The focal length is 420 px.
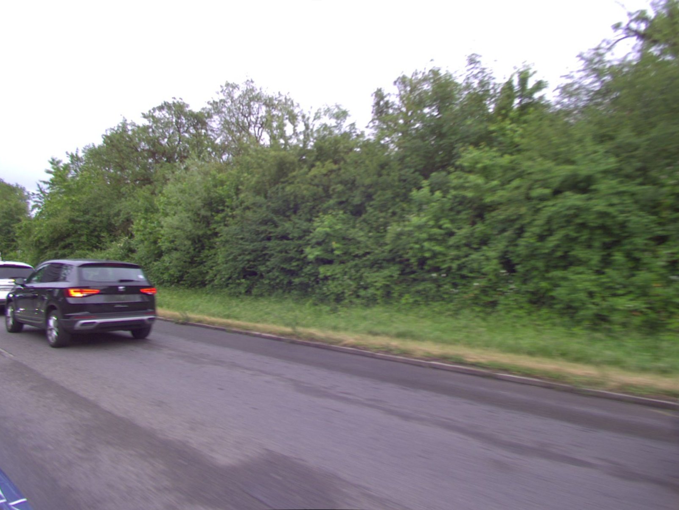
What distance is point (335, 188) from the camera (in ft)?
49.2

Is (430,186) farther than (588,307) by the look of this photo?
Yes

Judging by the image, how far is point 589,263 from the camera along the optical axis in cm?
908

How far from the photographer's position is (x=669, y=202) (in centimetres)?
876

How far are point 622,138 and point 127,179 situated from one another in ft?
115

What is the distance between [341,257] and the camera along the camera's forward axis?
43.3 ft

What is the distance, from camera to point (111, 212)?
2637 centimetres

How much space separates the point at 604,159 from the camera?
29.3ft

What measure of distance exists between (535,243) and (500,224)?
3.10ft

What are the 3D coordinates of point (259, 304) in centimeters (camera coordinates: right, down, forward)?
(-269, 162, 1403)

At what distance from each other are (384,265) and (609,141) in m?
6.12

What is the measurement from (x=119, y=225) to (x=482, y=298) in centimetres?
2270

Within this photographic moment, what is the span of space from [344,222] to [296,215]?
244 centimetres

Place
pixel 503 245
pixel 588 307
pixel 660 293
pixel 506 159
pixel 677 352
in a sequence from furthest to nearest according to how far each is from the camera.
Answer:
1. pixel 506 159
2. pixel 503 245
3. pixel 588 307
4. pixel 660 293
5. pixel 677 352

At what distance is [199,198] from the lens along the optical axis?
18.3m

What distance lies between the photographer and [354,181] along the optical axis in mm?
13943

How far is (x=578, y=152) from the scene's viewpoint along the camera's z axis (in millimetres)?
9226

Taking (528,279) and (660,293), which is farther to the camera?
(528,279)

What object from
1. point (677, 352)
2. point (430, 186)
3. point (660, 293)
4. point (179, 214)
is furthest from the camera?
point (179, 214)

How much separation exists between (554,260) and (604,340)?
1.96 meters

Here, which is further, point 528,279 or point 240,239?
point 240,239

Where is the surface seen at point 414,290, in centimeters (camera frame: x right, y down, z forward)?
(202, 92, 1159)

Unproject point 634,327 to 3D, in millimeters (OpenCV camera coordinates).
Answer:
(5372, 1279, 8007)
